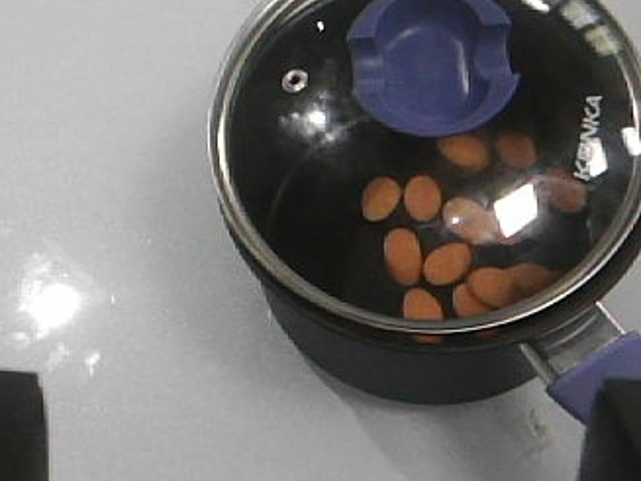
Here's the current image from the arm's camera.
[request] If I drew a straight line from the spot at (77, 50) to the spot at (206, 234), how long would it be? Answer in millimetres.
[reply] I'd say 138 millimetres.
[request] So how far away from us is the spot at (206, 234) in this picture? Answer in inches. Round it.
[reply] It's about 18 inches away.
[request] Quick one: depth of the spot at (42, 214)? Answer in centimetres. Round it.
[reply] About 47 centimetres.
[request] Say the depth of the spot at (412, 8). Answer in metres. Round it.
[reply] Estimated at 0.33 metres.
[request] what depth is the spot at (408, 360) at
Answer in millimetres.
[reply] Roughly 360 millimetres from the viewpoint.
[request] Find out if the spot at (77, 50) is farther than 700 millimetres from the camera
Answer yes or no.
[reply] no
